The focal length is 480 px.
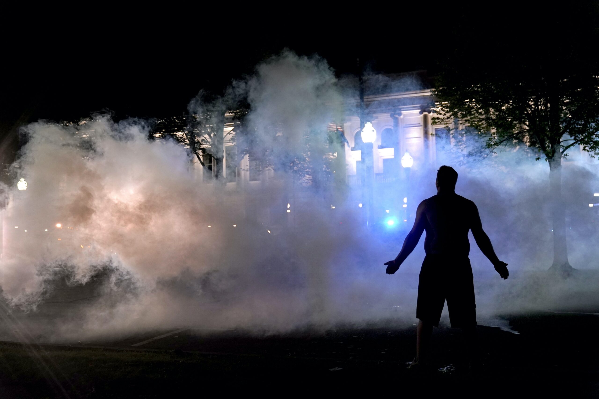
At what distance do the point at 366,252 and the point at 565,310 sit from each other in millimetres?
3448

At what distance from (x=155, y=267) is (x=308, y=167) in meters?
3.45

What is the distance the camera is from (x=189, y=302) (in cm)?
825

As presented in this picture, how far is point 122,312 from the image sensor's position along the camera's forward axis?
305 inches

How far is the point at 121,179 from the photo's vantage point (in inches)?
313

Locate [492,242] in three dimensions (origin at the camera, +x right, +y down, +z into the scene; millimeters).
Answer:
(4868, 1072, 12117)

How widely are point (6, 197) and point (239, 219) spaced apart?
5660mm

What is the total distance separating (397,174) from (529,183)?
3580 mm

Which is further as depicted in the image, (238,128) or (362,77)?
(362,77)

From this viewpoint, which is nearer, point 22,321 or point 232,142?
point 22,321

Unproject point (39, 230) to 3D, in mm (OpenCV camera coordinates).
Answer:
(-5233, 618, 9703)

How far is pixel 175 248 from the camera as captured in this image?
805 cm

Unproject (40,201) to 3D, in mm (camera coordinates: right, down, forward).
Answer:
(-4975, 36, 9250)

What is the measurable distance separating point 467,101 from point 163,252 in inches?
414

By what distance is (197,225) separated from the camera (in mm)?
8234

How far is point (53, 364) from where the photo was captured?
492 cm

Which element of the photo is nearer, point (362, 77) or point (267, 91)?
point (267, 91)

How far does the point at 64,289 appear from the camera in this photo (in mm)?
11938

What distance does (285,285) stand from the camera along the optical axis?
326 inches

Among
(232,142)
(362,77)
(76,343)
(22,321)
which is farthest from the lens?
(362,77)

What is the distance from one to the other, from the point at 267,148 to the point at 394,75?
1961 cm

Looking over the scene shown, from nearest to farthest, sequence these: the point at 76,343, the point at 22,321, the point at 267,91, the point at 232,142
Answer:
the point at 76,343 < the point at 22,321 < the point at 267,91 < the point at 232,142

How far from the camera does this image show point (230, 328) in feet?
21.8
